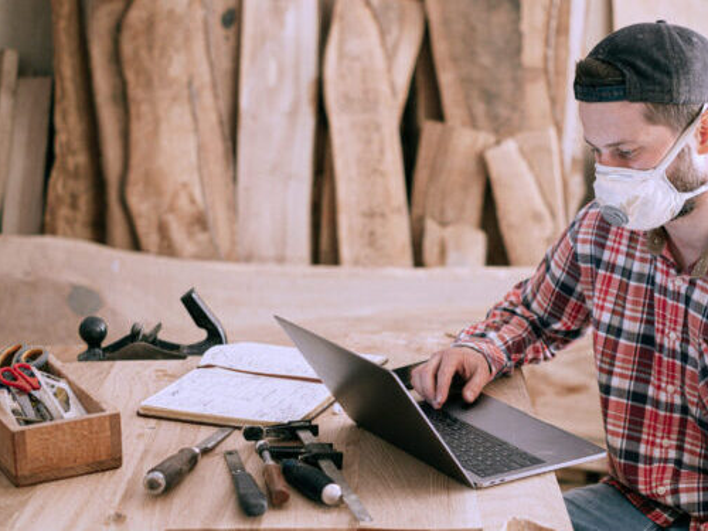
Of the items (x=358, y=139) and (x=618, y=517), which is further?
(x=358, y=139)

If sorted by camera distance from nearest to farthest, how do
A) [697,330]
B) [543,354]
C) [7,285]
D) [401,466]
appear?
[401,466] → [697,330] → [543,354] → [7,285]

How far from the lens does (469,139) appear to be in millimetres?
3299

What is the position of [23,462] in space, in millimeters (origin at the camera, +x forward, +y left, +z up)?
(1226, 508, -302)

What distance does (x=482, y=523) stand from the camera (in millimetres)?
1142

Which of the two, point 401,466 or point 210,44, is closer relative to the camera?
point 401,466

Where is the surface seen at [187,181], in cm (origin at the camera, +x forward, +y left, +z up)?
(326, 68, 34)

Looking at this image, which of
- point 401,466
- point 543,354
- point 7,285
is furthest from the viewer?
point 7,285

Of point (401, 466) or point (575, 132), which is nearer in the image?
point (401, 466)

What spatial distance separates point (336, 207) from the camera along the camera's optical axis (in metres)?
3.37

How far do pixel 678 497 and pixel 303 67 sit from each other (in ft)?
7.46

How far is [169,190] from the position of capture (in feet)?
10.7

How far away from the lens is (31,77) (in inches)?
137

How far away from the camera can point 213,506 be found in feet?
3.88

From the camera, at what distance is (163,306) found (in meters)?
3.12

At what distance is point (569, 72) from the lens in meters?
3.25

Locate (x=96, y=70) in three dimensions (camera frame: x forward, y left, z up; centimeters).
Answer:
(330, 107, 81)

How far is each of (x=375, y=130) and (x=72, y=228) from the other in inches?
53.7

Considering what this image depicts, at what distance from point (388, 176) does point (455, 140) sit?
318mm

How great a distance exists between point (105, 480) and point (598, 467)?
8.03ft

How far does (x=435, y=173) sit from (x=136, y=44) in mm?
1338

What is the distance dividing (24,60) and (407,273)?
1.93 m

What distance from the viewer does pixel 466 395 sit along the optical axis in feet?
5.35
